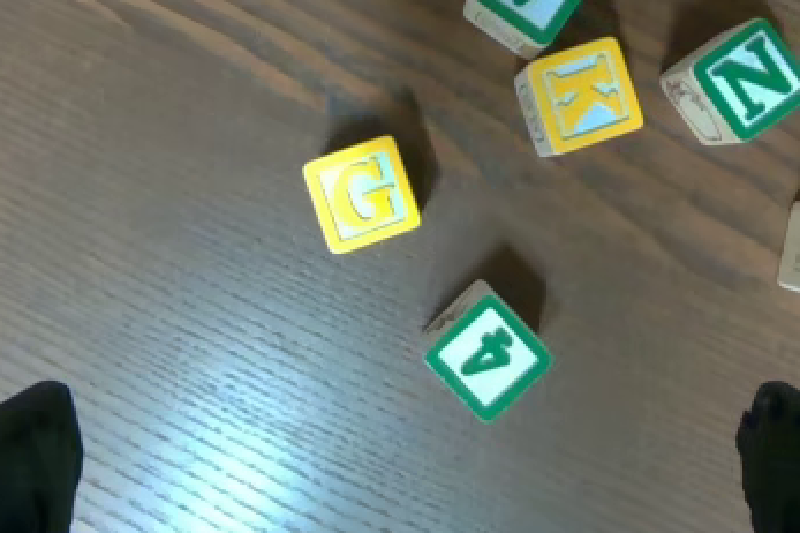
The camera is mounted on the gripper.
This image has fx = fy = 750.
In the direction the gripper is pointing, how far off is the yellow block seen at column 360, row 192? (Unit: centimetres) Digits only.
13.4
Compute the lateral displacement of the yellow block seen at column 360, row 192 from the center of the fingertips. (Unit: centimetres) Digits only. Use signs: + is left.
1.3
how far forward along the tool axis is the green-edged block seen at column 487, row 358 relative to the finger tips
(Unit: centimetres) Digits only.
11.1
What's the left-right separation from the fingertips to the green-edged block seen at column 487, row 358? (Unit: centimetres) Digits only. Positive means left.
-2.6
